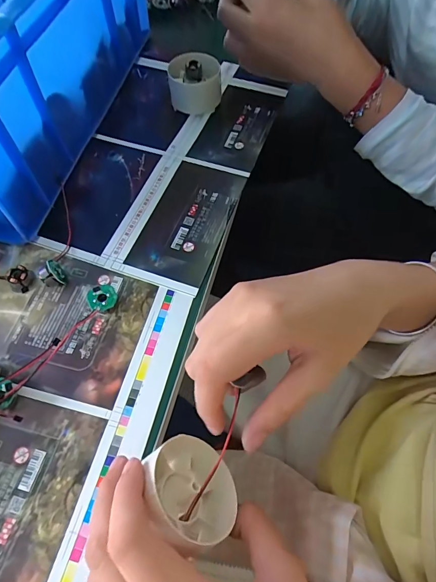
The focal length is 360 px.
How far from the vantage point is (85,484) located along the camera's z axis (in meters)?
0.213

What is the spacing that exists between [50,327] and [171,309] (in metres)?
0.088

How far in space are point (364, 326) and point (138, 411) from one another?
0.149 meters

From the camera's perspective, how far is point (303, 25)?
31.4 cm

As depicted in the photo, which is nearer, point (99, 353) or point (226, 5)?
point (99, 353)

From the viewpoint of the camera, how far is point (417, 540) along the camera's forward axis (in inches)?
10.15

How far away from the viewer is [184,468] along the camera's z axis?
21.0 cm

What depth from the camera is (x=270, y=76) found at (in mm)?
380

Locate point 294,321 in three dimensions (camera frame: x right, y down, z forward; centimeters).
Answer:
(3.7, 1.5, 17.7)

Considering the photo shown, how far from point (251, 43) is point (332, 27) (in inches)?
2.96

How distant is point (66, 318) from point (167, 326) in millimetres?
75

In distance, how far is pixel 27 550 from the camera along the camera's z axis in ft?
0.649

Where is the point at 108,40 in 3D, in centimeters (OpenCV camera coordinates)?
(-11.1, -25.4, 36.6)

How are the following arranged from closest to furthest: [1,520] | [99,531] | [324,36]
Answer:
[99,531]
[1,520]
[324,36]

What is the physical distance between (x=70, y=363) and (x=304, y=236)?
419 millimetres

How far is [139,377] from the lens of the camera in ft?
0.802

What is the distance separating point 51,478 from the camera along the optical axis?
215mm

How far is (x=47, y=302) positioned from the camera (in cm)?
27.0

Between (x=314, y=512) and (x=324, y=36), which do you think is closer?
(x=314, y=512)

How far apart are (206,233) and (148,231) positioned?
49 mm

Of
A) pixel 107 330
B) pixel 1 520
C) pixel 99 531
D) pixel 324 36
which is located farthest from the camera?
pixel 324 36

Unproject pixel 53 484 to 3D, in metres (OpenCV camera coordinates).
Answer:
(-0.097, 0.114, 0.213)

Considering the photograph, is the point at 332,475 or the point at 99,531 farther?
the point at 332,475
